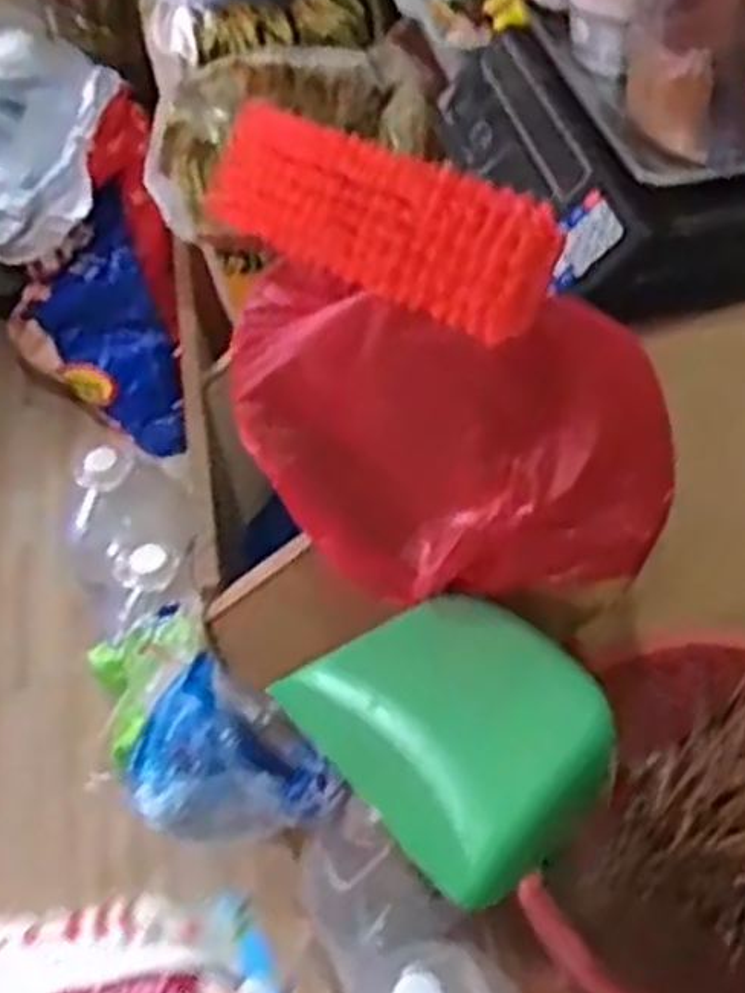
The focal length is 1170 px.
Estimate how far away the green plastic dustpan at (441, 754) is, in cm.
81.2
